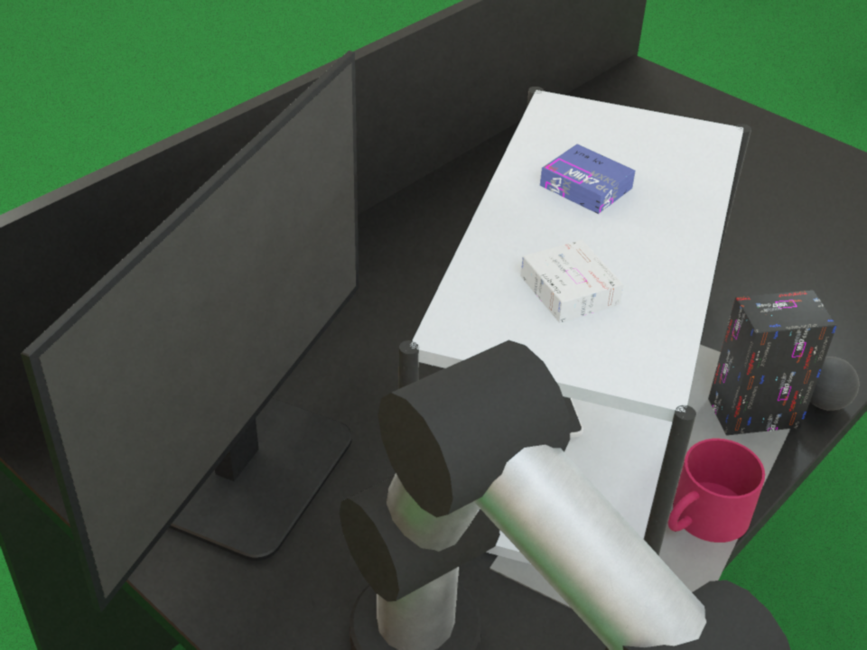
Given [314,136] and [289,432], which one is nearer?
[314,136]

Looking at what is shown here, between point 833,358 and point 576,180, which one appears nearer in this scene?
point 576,180

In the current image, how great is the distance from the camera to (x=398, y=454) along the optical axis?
34.13 inches

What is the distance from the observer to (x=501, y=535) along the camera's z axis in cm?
123.6

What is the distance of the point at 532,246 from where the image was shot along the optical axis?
3.934 ft

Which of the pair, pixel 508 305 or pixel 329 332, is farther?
pixel 329 332

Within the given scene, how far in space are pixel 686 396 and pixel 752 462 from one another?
0.271 meters

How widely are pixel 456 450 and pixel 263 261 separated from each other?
0.445 m

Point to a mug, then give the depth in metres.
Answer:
(720, 477), 1.308 metres

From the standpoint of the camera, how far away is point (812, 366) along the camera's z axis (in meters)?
1.322

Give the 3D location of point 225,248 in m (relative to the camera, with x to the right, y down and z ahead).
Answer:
(-0.201, -0.074, 1.089)

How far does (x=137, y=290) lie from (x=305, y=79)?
1.988 ft

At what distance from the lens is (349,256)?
1389 millimetres

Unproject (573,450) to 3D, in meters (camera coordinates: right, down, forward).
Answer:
(0.166, 0.148, 1.334)

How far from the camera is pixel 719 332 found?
5.011ft

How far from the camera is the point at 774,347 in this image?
4.230ft

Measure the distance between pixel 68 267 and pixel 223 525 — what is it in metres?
0.360

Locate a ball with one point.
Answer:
(835, 385)

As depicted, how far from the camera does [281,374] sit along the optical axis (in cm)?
130.1
